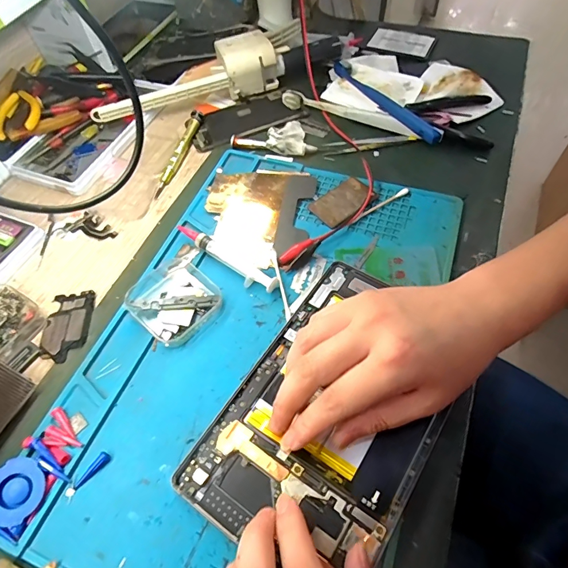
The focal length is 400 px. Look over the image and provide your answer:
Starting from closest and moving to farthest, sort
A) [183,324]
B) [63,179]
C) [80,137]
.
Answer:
[183,324], [63,179], [80,137]

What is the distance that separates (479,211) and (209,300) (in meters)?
0.26

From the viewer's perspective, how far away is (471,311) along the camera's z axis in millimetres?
238

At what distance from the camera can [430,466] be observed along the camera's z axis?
25.8 centimetres

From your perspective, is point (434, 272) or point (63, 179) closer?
point (434, 272)

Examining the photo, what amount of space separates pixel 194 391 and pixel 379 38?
528 mm

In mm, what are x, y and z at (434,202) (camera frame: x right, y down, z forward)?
(143, -77, 379)

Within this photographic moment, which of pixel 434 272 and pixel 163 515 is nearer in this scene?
pixel 163 515

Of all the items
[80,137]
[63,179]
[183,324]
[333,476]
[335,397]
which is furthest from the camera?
[80,137]

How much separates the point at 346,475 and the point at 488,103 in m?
0.42

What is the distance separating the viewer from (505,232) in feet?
6.24

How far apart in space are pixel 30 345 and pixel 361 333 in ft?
0.89

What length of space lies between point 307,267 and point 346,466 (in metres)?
0.16

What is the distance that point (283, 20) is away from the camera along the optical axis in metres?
0.55

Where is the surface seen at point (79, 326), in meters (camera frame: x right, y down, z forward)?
(-0.169, 0.035, 0.331)

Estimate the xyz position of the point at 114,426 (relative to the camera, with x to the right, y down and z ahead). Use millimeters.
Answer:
(-121, 101, 284)

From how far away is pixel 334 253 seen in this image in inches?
13.91

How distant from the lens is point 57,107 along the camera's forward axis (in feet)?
1.53

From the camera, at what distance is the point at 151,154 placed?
0.45 meters

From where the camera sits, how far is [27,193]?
1.401ft

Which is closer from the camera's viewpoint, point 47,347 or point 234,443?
point 234,443

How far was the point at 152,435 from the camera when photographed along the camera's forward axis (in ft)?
0.92

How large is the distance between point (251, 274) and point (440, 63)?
374 millimetres
